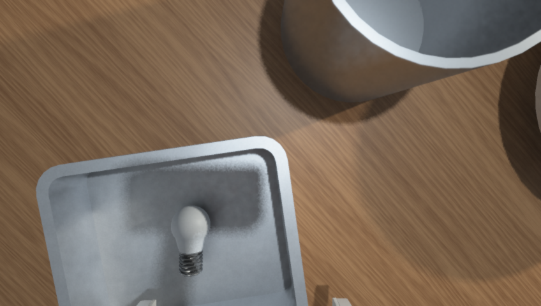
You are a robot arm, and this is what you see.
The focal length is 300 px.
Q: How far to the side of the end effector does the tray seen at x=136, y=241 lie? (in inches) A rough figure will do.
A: left 3 in
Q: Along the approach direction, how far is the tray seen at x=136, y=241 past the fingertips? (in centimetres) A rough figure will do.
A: 3 cm
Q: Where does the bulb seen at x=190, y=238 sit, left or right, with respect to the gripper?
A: left
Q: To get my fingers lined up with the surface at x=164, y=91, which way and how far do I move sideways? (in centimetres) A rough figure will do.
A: left 5 cm
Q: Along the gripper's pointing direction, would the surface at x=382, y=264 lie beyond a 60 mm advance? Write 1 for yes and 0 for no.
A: 0
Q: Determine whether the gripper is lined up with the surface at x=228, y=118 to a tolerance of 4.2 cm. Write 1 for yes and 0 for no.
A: 0
